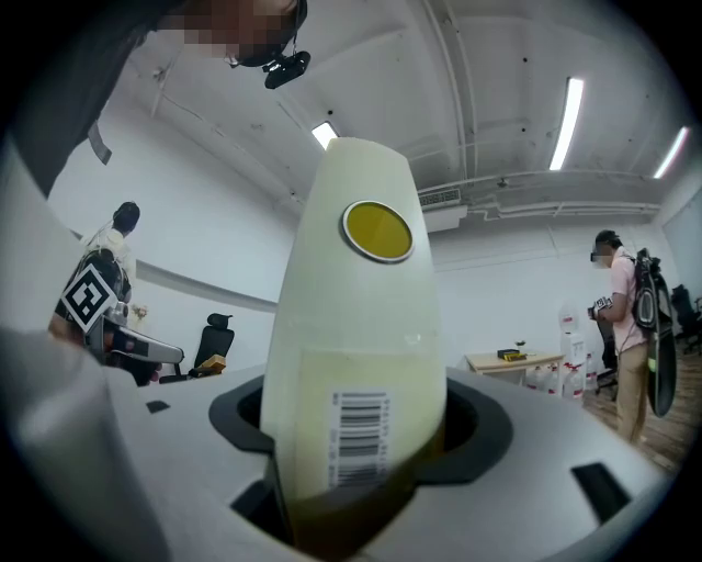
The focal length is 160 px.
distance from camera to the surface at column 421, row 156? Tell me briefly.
That's 1.70 meters.
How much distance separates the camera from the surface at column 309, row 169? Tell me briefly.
It's 2.18 meters away.
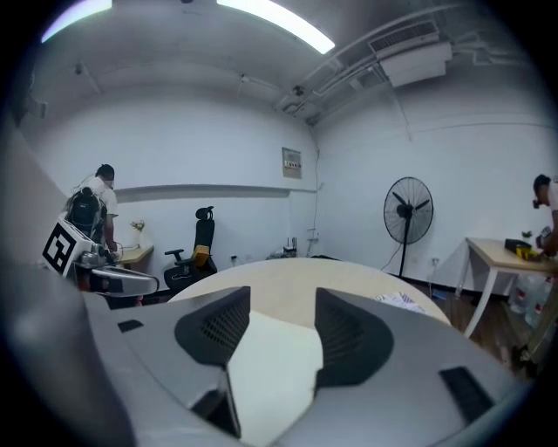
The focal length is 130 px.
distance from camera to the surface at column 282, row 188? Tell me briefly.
That's 2.22 meters.
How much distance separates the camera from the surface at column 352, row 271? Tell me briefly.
It's 0.63 meters away.
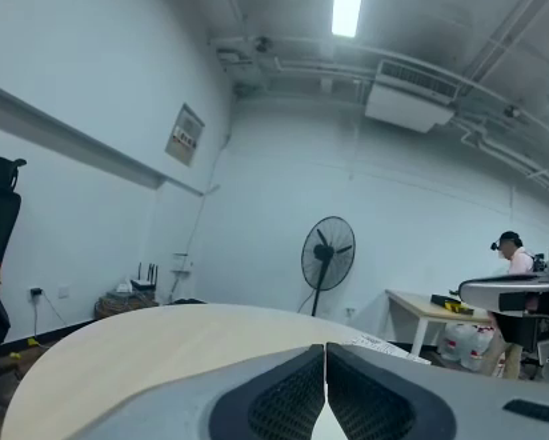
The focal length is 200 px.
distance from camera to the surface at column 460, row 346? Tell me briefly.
That's 1.44 meters.
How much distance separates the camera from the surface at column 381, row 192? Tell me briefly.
It's 2.27 meters away.
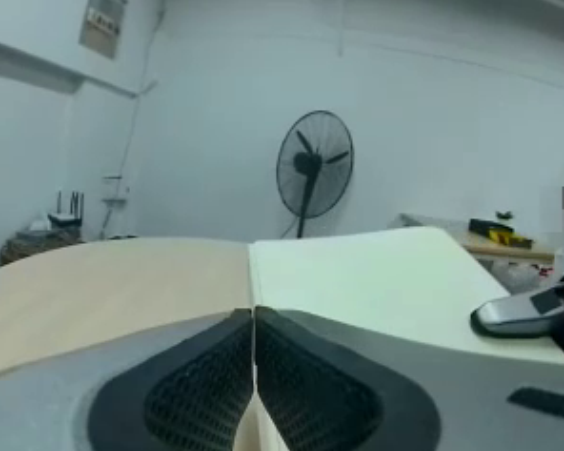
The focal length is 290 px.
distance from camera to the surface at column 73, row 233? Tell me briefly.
That's 1.70 meters.
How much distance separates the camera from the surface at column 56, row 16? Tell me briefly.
It's 1.15 meters away.
